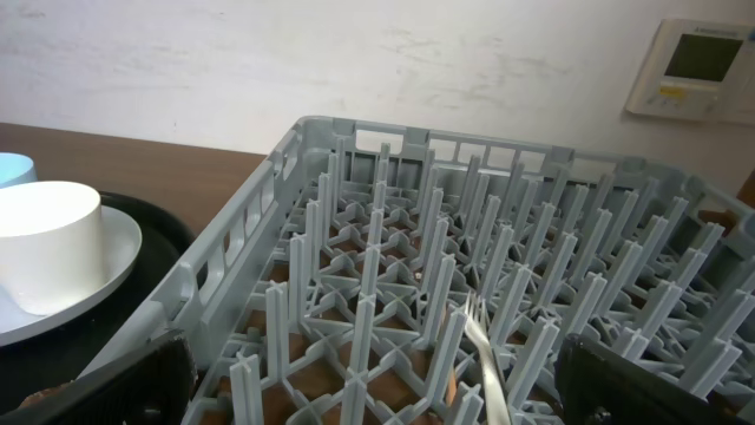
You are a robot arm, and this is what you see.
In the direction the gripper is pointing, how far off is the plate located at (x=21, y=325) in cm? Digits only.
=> 14.2
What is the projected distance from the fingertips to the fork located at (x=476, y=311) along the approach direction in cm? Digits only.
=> 19.4
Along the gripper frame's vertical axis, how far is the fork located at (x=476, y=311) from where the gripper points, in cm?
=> 14.5 down
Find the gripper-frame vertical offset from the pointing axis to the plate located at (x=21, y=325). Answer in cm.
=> 11.8 down
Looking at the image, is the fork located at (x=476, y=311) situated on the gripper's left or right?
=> right
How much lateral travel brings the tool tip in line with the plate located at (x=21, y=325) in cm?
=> 25.6 to the left
